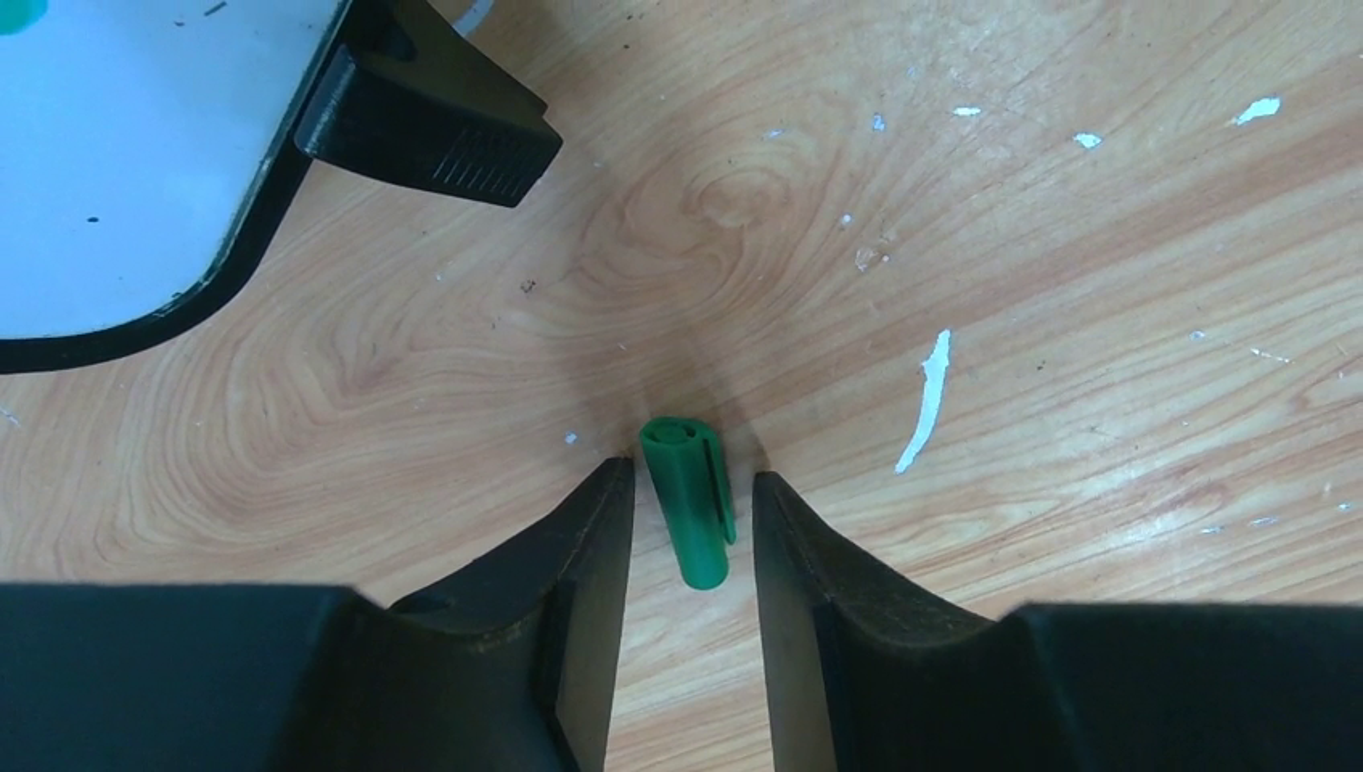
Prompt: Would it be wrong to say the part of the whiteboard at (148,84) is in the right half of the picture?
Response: yes

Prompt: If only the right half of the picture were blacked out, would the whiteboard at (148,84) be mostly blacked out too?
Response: no

